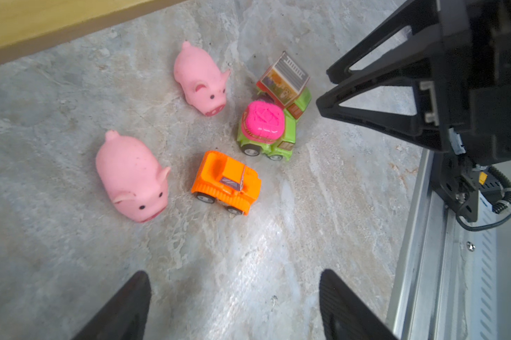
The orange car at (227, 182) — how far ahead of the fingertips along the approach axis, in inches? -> Around 2.2 inches to go.
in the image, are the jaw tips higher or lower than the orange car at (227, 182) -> In the image, the jaw tips appear lower than the orange car at (227, 182).
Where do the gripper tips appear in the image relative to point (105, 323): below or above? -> In the image, the gripper tips are above point (105, 323).
